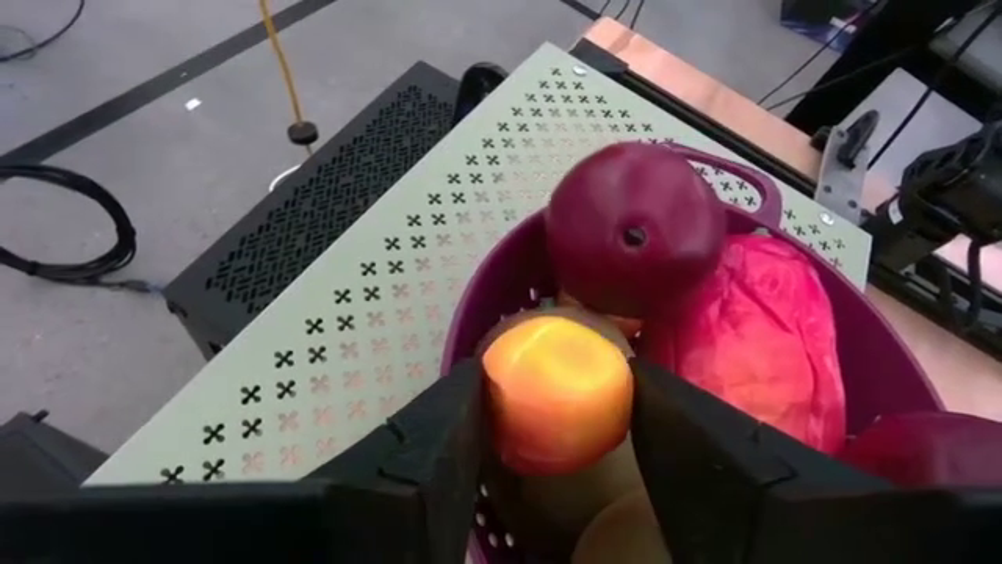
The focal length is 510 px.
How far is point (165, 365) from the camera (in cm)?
106.1
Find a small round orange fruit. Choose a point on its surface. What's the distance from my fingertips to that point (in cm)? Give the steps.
Where the fingertips would meet: pixel (552, 375), depth: about 11.0 cm
Small round orange fruit: pixel (555, 365), depth: about 9.2 cm
Ahead = object depth - fingertip depth = 9.2 - 11.0 = -1.8 cm
Right of the fingertips: about -0.1 cm
Down from the fingertips: about -0.5 cm
Total distance = sqrt(ahead^2 + right^2 + down^2) = sqrt((-1.8)^2 + (-0.1)^2 + (-0.5)^2) = 1.9 cm
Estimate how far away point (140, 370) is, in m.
1.044
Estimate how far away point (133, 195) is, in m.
1.230
